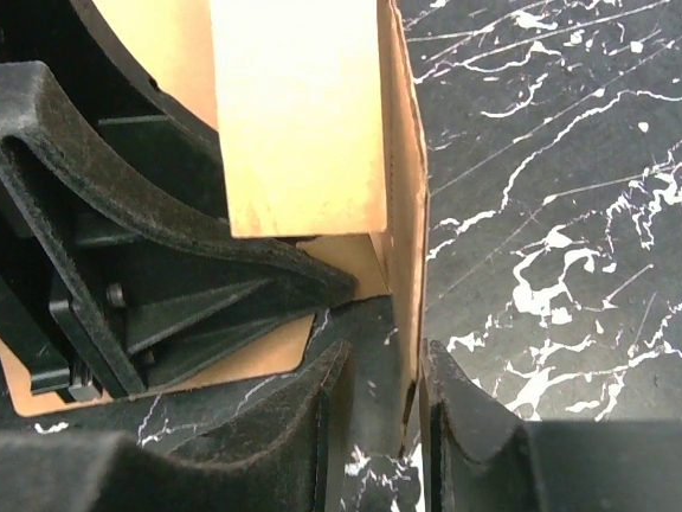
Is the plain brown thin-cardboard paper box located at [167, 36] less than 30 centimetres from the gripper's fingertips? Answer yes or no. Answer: yes
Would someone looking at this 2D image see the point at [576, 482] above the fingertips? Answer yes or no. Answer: no
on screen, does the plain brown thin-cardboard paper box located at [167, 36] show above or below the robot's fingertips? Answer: above
